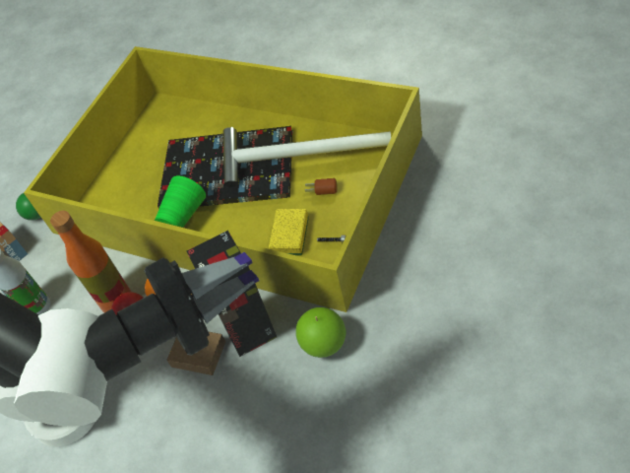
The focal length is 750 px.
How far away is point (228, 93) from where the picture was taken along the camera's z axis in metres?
1.515

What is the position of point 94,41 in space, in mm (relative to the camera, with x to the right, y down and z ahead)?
(-519, -459, 1762)

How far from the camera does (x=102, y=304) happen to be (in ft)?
4.108

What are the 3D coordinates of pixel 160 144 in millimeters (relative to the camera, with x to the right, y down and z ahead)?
(-311, -186, 1509)

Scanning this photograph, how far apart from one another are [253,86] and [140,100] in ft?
0.867

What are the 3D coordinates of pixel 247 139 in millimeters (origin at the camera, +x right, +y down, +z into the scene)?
(-131, -188, 1457)

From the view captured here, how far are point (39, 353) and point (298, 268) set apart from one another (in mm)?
475

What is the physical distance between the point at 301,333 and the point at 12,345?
466 millimetres

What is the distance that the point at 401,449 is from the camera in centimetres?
105.9

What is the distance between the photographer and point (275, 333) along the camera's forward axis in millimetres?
1188

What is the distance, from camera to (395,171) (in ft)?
4.242

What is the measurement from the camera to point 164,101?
5.208 feet

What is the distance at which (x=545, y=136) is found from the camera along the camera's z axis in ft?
4.468

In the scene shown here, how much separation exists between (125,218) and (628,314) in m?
0.801

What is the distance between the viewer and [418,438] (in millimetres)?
1066

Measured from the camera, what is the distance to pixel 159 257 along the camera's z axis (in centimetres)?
131.5

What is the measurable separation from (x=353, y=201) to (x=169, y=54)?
1.609ft

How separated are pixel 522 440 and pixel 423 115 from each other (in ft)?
2.142
